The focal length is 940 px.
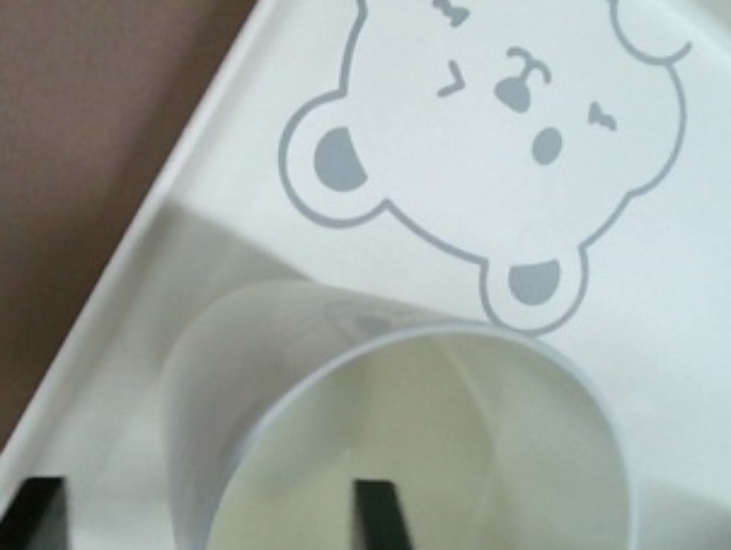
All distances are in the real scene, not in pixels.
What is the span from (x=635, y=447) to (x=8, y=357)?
17.1 cm

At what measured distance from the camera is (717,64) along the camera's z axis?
258 millimetres

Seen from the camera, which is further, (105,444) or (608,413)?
(105,444)

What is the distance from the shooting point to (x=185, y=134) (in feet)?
0.66

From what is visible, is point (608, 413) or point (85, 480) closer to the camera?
point (608, 413)

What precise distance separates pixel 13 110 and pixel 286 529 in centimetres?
11.6

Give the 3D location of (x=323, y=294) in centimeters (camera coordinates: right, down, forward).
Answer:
(-1.0, 0.4, 21.2)

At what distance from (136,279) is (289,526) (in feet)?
0.23

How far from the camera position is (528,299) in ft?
0.82

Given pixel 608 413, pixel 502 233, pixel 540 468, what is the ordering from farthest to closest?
pixel 502 233 > pixel 540 468 > pixel 608 413

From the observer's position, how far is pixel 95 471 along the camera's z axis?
208 millimetres

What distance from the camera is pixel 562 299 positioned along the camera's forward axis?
253 mm

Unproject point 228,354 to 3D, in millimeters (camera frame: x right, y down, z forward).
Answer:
(-28, 16, 188)

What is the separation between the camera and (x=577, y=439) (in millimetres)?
187

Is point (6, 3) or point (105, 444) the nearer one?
point (6, 3)

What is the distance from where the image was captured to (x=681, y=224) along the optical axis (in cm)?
26.4

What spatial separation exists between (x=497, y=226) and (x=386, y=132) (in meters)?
0.04

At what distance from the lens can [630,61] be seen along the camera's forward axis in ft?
0.81

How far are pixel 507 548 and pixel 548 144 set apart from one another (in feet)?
0.33

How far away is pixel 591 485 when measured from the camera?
0.608 ft

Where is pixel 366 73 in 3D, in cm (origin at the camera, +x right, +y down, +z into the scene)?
(0.0, -4.7, 21.9)

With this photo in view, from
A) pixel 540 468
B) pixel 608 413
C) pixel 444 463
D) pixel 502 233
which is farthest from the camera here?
pixel 502 233

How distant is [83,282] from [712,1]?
17.5 centimetres
